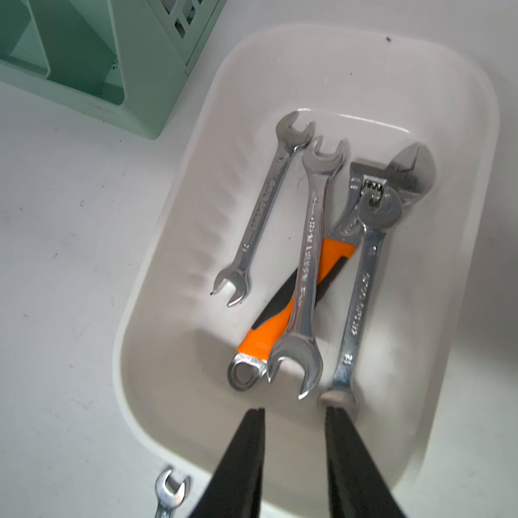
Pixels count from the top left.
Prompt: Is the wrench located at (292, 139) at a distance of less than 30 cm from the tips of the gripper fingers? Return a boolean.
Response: True

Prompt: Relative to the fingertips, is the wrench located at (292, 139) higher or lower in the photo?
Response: Higher

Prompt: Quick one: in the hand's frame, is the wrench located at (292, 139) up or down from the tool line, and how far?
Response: 6.3 cm up

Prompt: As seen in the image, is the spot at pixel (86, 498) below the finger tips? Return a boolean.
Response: True

